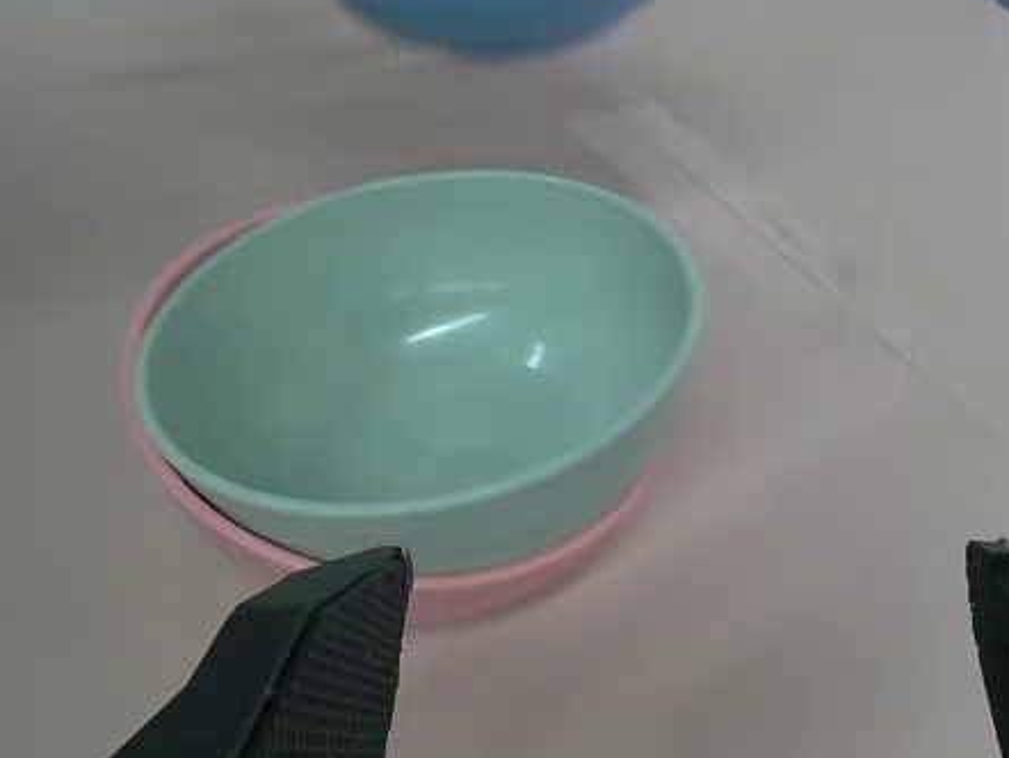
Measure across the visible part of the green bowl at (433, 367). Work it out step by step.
Physical size ~ 13.7 cm
Edge pixels: (149, 329), (669, 399)
Size in pixels = sqrt((669 - 149)**2 + (399 - 329)**2) = 525 px
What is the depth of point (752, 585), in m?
0.286
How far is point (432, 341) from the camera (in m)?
0.294
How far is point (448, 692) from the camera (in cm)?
23.8
